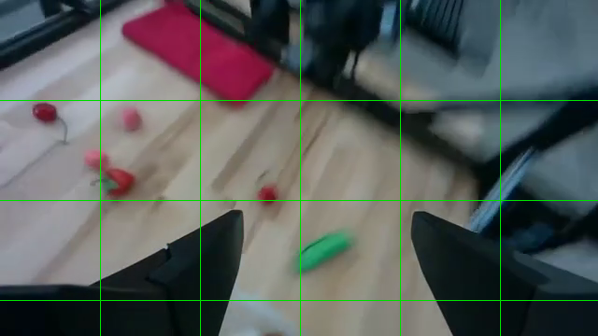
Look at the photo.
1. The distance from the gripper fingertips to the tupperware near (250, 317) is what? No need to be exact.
about 28 cm
